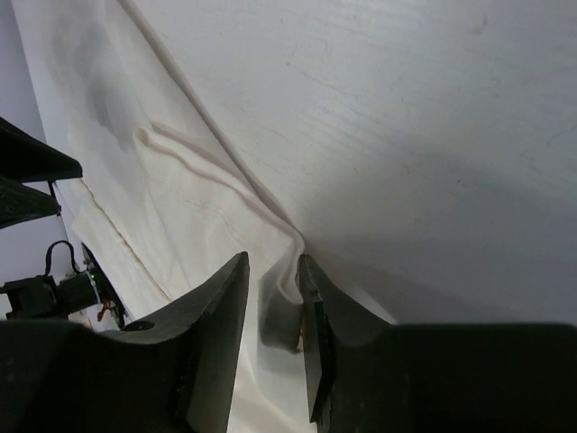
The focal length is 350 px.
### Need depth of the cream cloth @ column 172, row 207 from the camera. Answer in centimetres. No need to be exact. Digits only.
21

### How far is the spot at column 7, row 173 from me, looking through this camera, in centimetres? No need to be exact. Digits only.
29

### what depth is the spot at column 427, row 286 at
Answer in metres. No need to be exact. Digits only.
0.12

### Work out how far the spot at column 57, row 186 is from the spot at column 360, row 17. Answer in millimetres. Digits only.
852

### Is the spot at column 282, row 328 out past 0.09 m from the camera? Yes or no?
Yes.

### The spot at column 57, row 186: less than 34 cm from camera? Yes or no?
No.

